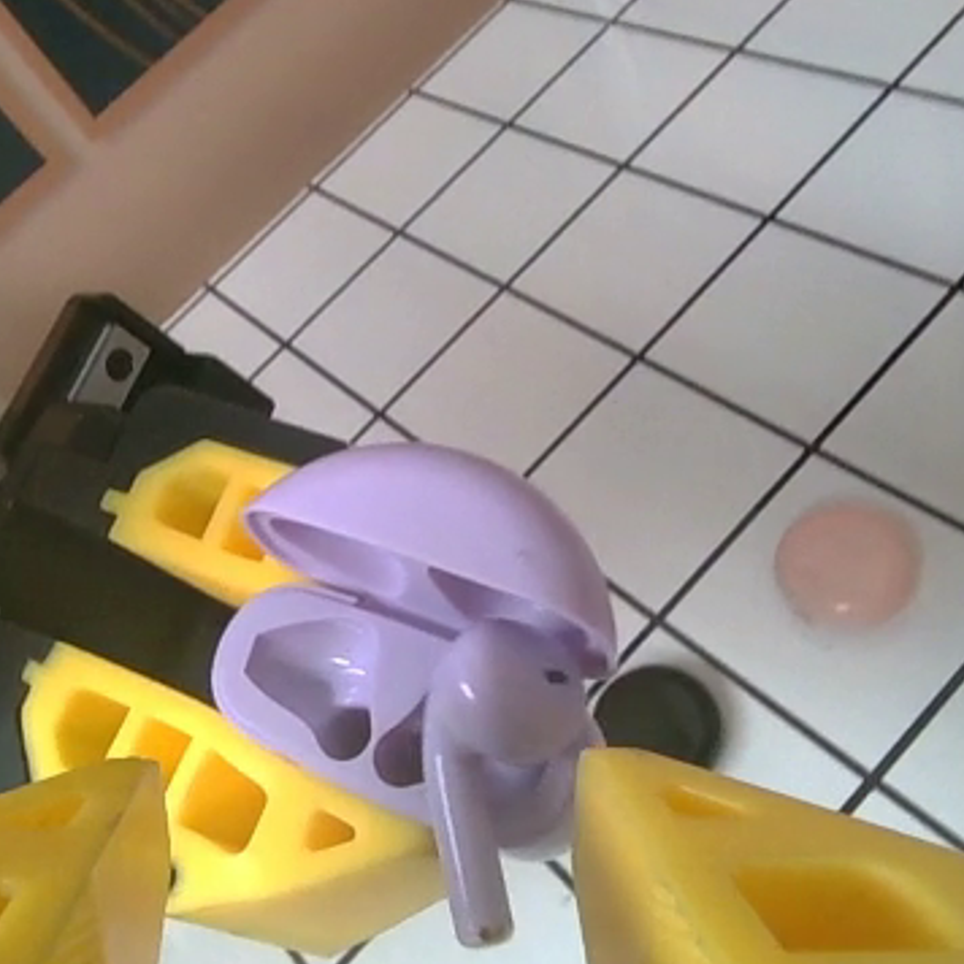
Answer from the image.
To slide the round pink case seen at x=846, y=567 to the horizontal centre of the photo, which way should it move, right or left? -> Left.
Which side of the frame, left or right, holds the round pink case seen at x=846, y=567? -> Right.
